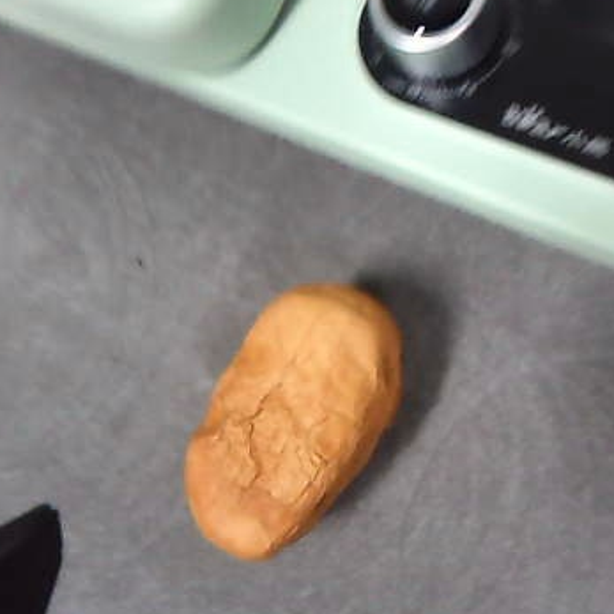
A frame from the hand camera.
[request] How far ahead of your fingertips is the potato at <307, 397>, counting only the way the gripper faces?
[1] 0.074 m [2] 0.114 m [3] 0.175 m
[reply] 2
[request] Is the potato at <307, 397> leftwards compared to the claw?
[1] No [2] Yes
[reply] 2
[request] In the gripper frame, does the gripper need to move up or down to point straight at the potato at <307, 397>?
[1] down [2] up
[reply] 1
